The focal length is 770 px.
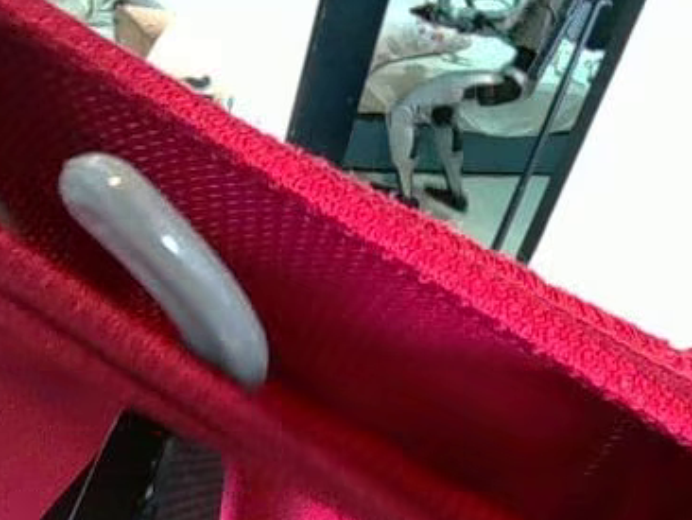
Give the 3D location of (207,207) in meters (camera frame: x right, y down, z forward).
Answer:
(-0.013, -0.005, 0.074)

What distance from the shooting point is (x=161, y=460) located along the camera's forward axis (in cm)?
7.3

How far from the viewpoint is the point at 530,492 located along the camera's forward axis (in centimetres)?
8.6

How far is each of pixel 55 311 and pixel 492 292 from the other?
3.9 centimetres

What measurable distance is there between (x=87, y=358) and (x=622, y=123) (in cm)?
94.2

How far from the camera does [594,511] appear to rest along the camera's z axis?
8.8 centimetres

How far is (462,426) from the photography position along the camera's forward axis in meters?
0.08

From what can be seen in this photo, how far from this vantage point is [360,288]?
0.246 ft

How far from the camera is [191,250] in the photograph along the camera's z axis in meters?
0.07

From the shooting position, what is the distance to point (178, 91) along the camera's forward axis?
0.07 meters

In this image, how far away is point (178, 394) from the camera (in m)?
0.07

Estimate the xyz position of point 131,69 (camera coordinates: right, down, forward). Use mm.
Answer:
(-20, -17, 71)

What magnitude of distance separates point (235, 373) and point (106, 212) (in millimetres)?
19

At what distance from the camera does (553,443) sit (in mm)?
82

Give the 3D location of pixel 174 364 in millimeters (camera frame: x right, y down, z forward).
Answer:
(-16, 10, 71)

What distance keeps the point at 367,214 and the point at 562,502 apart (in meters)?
0.04

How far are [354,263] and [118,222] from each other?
22mm
